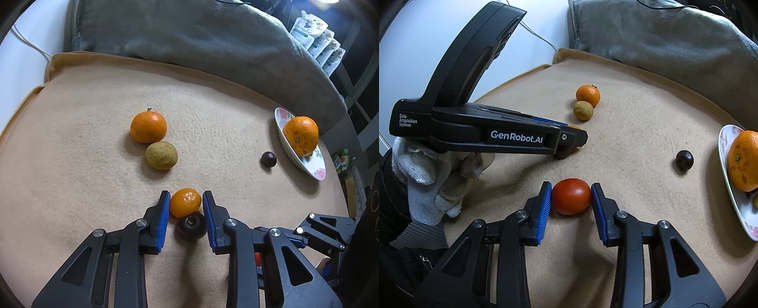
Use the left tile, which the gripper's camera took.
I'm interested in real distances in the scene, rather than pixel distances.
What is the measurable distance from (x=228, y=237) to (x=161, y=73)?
9.93 inches

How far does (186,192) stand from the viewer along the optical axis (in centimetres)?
12.0

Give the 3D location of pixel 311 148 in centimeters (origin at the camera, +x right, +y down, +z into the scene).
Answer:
(22.0, -1.5, 18.6)

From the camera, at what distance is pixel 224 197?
5.62 inches

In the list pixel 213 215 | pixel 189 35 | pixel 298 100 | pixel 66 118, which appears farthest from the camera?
pixel 298 100

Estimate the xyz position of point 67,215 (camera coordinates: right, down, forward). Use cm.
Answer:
(-10.0, 4.9, 8.4)

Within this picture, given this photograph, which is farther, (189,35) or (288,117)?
(288,117)

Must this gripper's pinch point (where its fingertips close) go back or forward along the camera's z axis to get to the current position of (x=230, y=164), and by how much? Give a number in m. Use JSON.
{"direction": "forward", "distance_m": 0.038}

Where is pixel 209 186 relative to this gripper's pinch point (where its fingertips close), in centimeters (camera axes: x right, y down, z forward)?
(2.3, -0.5, 1.4)

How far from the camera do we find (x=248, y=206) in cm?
14.5

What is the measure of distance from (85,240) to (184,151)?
0.413 ft

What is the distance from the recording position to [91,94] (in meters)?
0.158

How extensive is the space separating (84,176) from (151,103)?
12.5 cm

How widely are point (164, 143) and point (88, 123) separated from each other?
95 mm

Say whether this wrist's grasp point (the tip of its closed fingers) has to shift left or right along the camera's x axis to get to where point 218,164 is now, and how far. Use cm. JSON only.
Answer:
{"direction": "right", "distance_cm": 3.6}

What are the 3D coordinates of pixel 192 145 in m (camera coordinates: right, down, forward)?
(0.007, -0.013, 0.166)

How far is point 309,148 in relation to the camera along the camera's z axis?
0.186 meters

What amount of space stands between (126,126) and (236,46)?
0.226 m

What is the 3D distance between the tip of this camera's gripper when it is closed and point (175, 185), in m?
0.014

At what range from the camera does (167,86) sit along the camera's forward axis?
0.689 feet

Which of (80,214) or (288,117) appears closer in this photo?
(80,214)

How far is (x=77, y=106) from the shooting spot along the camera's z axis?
141 millimetres

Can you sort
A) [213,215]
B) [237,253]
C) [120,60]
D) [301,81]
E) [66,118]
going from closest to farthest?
[237,253] < [213,215] < [66,118] < [120,60] < [301,81]

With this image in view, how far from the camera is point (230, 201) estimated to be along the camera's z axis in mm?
142

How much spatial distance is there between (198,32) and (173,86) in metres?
0.108

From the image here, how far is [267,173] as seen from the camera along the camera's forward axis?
18.2cm

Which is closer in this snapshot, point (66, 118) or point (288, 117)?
point (66, 118)
